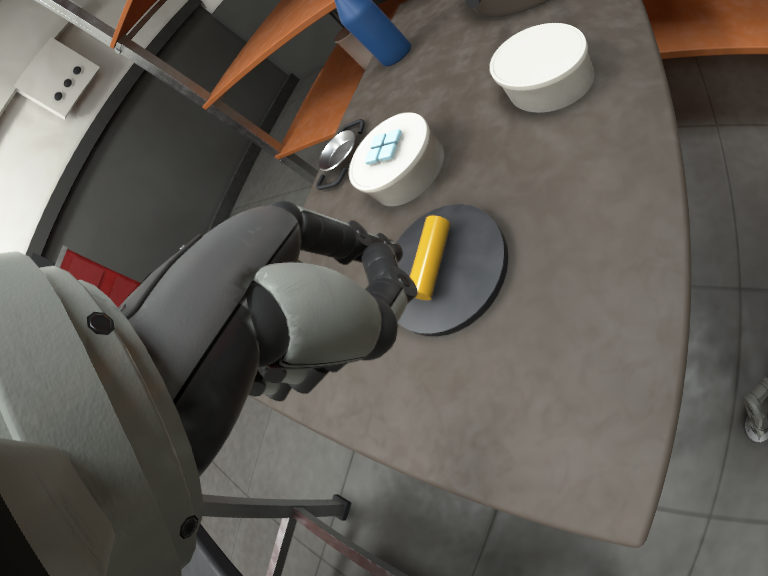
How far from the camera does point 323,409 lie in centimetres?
52.8

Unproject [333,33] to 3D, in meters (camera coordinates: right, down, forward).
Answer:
(-0.448, -2.259, 2.850)

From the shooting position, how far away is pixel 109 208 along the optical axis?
2.40 metres

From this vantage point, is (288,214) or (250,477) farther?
(250,477)

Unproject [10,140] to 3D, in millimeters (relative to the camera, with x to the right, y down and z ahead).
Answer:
(-2766, -1092, 1697)

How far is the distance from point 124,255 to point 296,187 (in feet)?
4.98

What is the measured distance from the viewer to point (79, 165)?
83.57 inches

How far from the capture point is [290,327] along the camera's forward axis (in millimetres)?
77

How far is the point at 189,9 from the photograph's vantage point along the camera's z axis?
254.8cm

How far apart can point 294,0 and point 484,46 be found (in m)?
1.40

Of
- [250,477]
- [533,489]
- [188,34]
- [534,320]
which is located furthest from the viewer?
[188,34]

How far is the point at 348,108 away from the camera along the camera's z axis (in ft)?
2.80

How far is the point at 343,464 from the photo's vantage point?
1.36 meters

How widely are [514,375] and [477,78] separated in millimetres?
514

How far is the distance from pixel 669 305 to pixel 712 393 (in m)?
0.74

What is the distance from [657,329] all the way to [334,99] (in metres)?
1.87

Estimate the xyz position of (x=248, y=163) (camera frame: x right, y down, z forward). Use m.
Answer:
(-1.247, -1.145, 3.235)

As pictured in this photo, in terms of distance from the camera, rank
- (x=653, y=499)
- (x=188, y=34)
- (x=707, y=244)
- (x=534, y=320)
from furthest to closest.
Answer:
1. (x=188, y=34)
2. (x=707, y=244)
3. (x=534, y=320)
4. (x=653, y=499)

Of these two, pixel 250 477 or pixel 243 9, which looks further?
pixel 243 9

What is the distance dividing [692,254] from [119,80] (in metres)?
3.76

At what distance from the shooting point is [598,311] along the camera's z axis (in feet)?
1.11

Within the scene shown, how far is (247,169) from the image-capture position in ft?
10.61

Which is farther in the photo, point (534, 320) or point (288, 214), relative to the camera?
point (534, 320)
